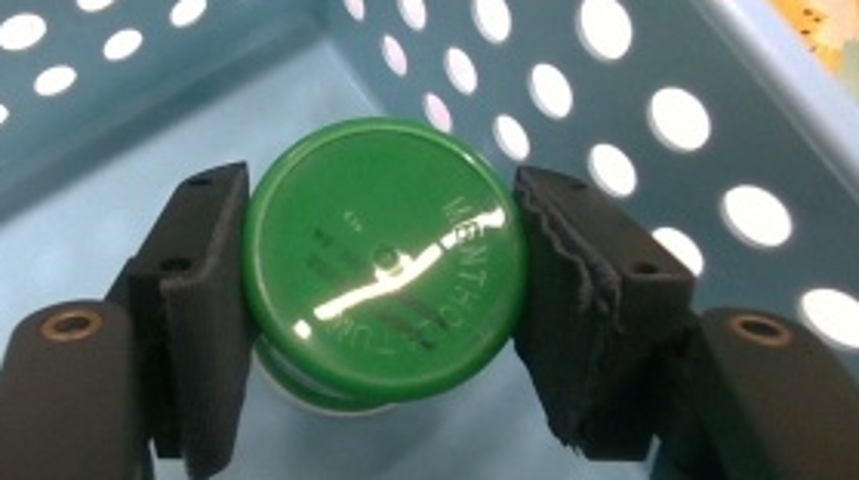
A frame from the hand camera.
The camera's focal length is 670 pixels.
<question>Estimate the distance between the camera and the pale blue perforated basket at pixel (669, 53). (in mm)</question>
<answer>79 mm.</answer>
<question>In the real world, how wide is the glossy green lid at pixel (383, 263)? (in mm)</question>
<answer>40 mm.</answer>
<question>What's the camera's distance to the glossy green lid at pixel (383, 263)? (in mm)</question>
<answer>96 mm.</answer>
